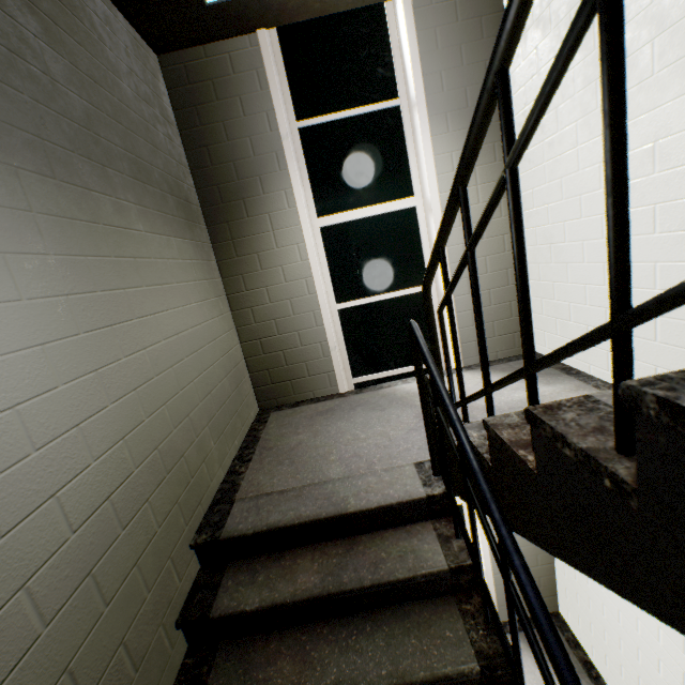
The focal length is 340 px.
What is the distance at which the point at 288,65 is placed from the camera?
3156 mm

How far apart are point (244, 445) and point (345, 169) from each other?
2755 mm

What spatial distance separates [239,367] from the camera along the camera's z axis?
3.34m

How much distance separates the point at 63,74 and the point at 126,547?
7.43 feet

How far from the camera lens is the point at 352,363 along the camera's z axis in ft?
12.5

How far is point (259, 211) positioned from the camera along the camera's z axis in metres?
3.25

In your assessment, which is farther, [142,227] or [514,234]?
[142,227]

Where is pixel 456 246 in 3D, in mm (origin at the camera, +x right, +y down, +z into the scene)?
(1121, -942, 3367)

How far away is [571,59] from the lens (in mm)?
561

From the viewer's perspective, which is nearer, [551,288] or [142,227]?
[142,227]

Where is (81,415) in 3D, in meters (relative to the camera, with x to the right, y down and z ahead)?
(-1.04, 0.29, 1.37)

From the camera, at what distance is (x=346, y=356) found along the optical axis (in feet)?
12.3

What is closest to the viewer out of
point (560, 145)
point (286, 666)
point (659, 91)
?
point (286, 666)

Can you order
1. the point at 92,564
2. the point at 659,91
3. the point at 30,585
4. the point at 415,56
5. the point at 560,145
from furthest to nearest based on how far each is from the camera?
1. the point at 415,56
2. the point at 560,145
3. the point at 659,91
4. the point at 92,564
5. the point at 30,585

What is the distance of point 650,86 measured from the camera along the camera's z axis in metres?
1.87

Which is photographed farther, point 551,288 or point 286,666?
point 551,288

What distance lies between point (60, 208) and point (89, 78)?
992mm

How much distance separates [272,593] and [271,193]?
3.07 metres

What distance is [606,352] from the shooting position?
8.57 feet

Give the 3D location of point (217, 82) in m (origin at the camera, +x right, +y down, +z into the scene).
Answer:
(-1.10, -2.28, 3.01)

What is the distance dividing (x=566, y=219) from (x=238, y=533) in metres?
3.24

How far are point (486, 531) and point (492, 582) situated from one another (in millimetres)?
4034

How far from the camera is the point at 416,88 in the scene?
304 cm
